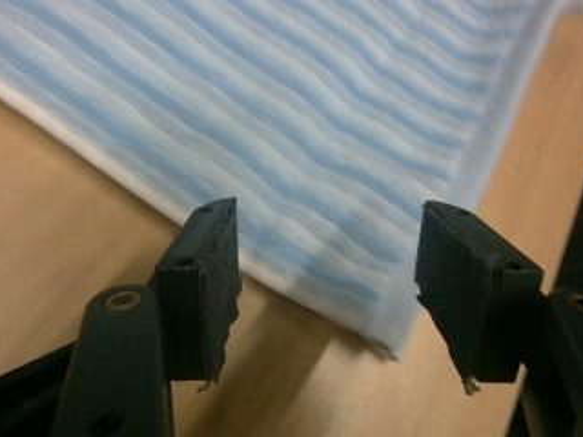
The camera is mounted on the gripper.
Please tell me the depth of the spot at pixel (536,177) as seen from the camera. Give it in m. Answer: about 0.180m
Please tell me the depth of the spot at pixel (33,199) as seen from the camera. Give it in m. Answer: about 0.123m
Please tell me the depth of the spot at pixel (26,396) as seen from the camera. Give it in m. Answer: about 0.062m
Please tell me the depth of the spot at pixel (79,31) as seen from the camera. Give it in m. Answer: about 0.144m
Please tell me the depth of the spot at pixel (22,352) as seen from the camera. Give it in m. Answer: about 0.108m
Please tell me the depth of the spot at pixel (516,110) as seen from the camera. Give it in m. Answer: about 0.193m
